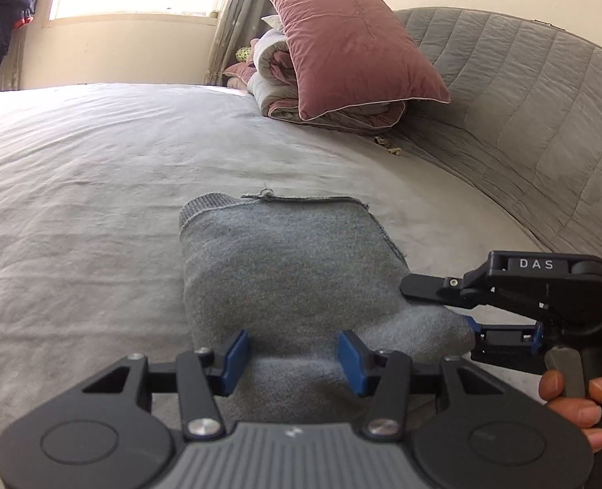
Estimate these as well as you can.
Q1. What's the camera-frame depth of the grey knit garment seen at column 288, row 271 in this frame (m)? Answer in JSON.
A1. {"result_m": 0.186}

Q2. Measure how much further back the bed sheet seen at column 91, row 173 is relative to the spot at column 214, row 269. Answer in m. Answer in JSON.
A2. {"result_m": 0.144}

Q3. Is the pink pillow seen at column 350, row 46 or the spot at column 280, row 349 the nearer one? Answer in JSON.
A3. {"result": "spot at column 280, row 349"}

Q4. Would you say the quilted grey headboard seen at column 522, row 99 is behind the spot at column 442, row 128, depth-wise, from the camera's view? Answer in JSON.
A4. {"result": false}

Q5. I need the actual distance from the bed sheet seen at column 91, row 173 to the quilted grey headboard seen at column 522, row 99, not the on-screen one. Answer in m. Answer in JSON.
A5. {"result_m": 0.993}

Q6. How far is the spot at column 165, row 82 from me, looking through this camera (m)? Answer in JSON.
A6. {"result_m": 1.933}

